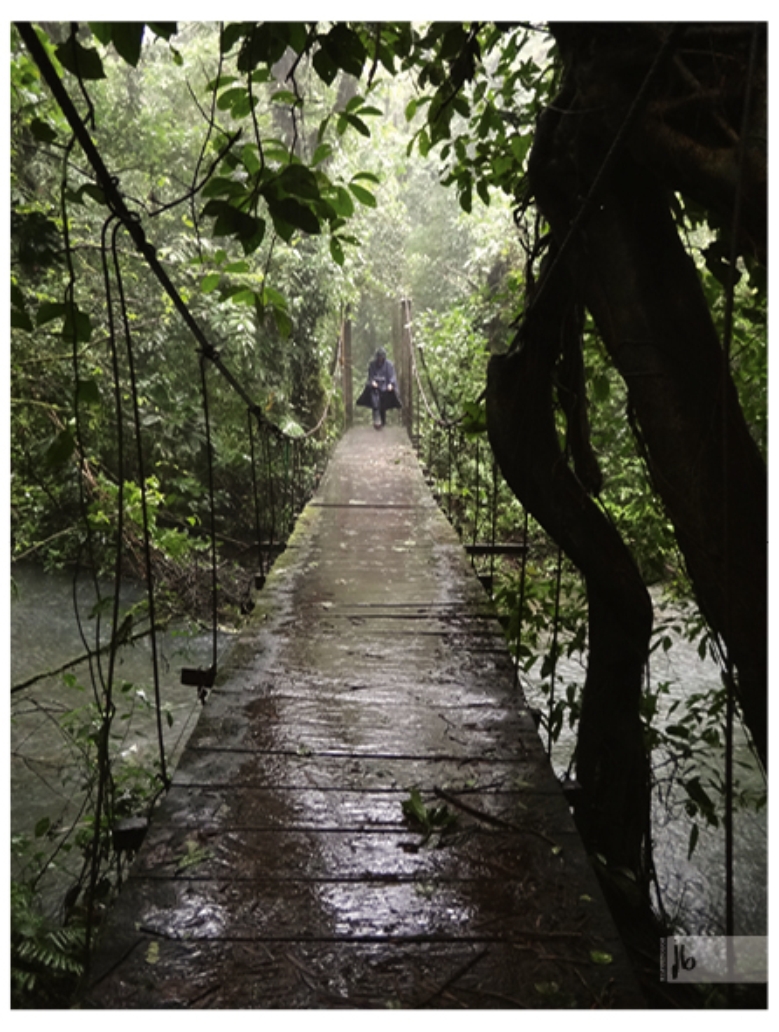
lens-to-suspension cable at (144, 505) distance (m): 2.87
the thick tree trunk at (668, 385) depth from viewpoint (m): 2.93
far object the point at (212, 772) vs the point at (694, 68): point at (212, 772)
